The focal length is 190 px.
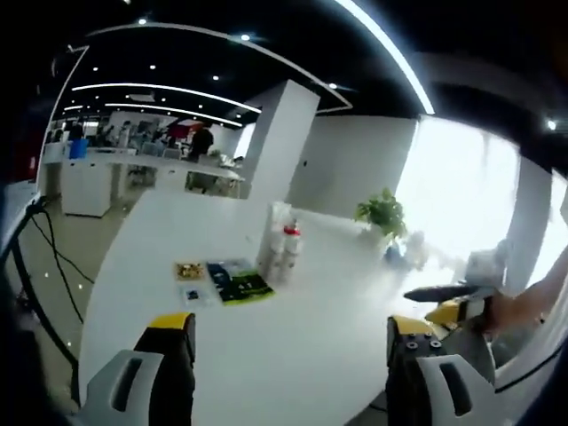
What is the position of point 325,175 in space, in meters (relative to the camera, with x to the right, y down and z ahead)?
(0.581, -1.010, 3.222)

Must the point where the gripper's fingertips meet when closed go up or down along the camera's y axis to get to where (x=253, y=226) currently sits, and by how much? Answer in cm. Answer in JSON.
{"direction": "up", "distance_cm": 7.1}

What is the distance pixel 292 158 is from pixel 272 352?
2.948 meters

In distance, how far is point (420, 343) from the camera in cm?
6.4

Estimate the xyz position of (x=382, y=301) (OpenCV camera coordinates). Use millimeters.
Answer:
(272, 209, 493)

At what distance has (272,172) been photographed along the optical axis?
280.7 centimetres

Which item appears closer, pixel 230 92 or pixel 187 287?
pixel 187 287

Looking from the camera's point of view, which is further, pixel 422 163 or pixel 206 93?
pixel 206 93

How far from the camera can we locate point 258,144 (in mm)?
2655

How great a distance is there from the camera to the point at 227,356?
0.715 ft

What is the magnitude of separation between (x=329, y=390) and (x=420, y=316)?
16.67 inches

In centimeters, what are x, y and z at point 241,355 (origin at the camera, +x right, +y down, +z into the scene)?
(-7.6, 18.4, 22.9)

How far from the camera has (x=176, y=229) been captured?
20.42 inches

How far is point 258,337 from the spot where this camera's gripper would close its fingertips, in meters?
0.202

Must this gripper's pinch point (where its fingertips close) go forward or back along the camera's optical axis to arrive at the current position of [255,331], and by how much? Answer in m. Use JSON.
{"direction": "forward", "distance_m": 0.159}

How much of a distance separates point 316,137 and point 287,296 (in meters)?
3.687

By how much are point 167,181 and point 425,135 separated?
11.403ft

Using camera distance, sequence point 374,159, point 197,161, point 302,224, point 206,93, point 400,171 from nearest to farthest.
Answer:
point 302,224 → point 400,171 → point 374,159 → point 197,161 → point 206,93

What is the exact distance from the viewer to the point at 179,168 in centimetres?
192.5

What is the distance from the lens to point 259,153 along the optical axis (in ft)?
8.552

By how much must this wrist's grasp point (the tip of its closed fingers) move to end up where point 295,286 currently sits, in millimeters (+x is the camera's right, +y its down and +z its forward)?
(11, 86, 333)

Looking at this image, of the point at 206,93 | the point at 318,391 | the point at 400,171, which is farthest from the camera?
the point at 206,93

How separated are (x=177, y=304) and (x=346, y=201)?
2.905 meters

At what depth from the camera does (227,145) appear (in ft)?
18.118

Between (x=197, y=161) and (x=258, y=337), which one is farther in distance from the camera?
(x=197, y=161)

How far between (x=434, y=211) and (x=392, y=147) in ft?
3.684

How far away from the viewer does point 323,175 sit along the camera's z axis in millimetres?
3259
